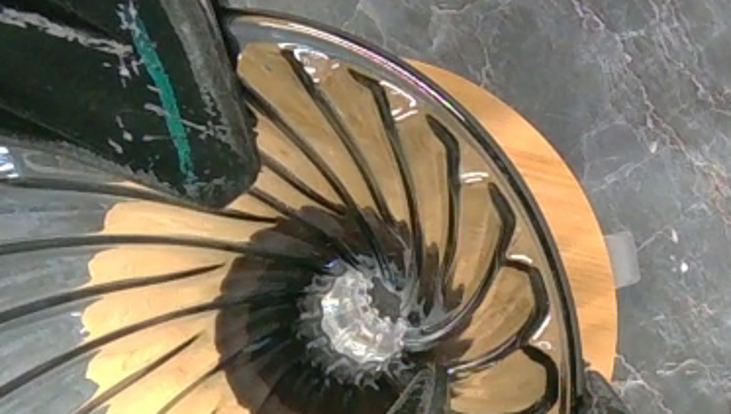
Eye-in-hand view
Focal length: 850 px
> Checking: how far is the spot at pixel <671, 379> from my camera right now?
approximately 0.267 m
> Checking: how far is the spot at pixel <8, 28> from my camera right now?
approximately 0.119 m
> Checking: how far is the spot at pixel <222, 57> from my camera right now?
approximately 0.134 m
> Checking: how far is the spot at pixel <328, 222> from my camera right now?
approximately 0.189 m
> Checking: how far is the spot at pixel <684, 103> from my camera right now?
approximately 0.271 m
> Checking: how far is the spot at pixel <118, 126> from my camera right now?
approximately 0.136 m
